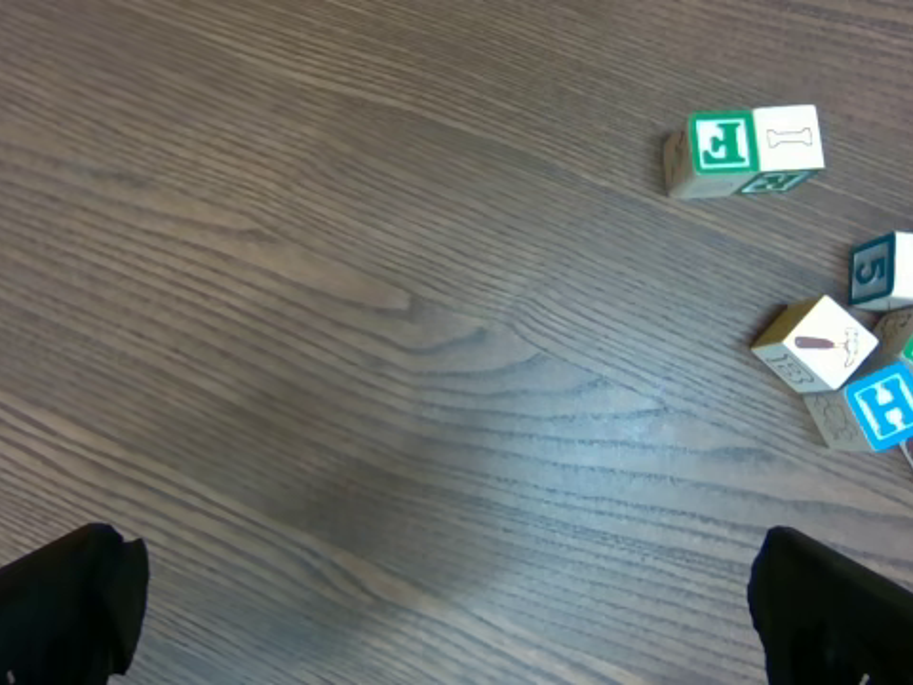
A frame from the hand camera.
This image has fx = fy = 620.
**Question:** What's the horizontal offset of the blue-lettered block @ x=872, y=415 from the tool tip in this view? Measure in cm. Tell me briefly.
**Answer:** Just about 19cm to the right.

**Question:** Along the approach direction, how far is the blue-lettered block @ x=872, y=415 past the fingertips? Measure in cm. Tell me briefly.
**Answer:** Still 15cm.

